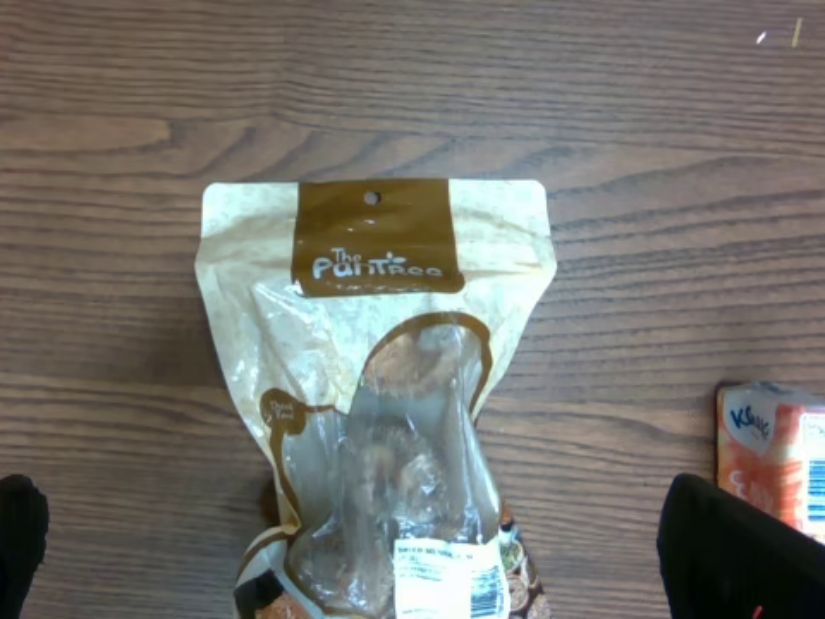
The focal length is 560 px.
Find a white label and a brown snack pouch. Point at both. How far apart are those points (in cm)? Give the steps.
White label: pixel (451, 578), depth ≈ 22.9 cm
Brown snack pouch: pixel (375, 281), depth ≈ 22.6 cm
Difference across the image ≈ 12.6 cm
Depth difference = 22.9 − 22.6 = 0.3 cm
Total distance = √(difference across the image² + depth difference²) = √(12.6² + 0.3²) = 12.6 cm
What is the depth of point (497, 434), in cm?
25.9
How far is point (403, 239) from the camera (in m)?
0.238
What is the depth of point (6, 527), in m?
0.086
